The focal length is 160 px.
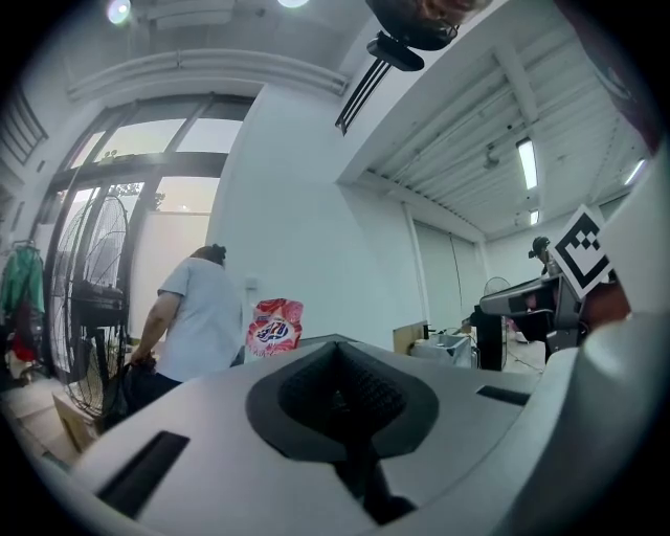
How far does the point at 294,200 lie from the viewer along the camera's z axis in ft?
5.203

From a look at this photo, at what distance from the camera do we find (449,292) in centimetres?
295.8

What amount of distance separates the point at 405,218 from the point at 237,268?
2.488 meters

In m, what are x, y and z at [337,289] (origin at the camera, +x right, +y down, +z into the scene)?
(0.022, 0.234, 1.580)

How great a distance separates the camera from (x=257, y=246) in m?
1.317

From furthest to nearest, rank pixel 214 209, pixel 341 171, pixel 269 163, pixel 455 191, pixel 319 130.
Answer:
pixel 455 191
pixel 319 130
pixel 341 171
pixel 269 163
pixel 214 209

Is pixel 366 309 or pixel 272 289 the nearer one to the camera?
pixel 272 289

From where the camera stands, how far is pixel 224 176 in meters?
1.285

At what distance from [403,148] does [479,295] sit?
5.013 metres

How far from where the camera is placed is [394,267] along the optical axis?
2026 mm

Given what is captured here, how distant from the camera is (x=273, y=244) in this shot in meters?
1.392

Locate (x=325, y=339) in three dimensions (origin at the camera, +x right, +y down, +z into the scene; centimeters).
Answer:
(-7.2, 50.6, 102.6)

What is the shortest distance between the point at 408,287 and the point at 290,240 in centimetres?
166.9

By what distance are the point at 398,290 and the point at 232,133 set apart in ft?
11.086

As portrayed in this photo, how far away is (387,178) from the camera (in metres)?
2.279

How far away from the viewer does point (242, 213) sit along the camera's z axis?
1.312 m

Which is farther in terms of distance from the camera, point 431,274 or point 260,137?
point 431,274

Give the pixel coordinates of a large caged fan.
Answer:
[90, 305]
